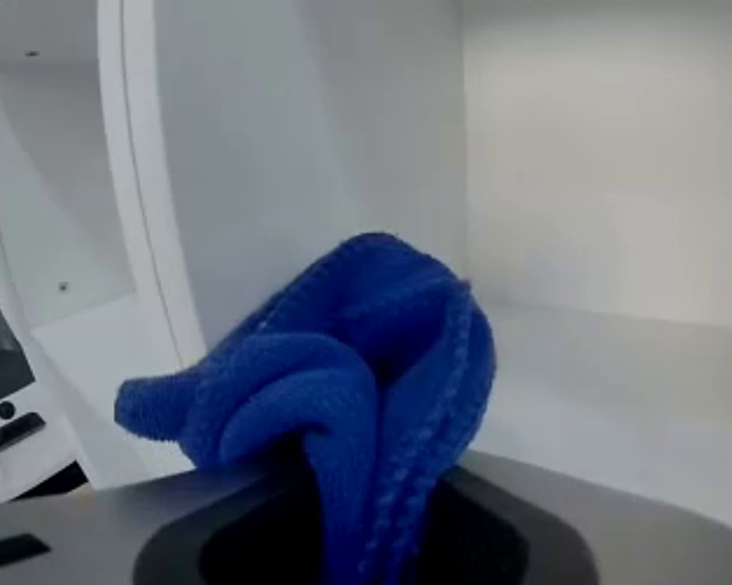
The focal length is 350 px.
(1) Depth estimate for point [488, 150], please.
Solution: approx. 25.3 cm
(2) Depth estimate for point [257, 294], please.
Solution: approx. 11.3 cm
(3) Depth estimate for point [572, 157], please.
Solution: approx. 22.4 cm
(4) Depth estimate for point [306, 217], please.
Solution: approx. 11.4 cm
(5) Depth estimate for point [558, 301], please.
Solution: approx. 27.2 cm
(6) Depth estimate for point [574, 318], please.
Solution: approx. 25.9 cm
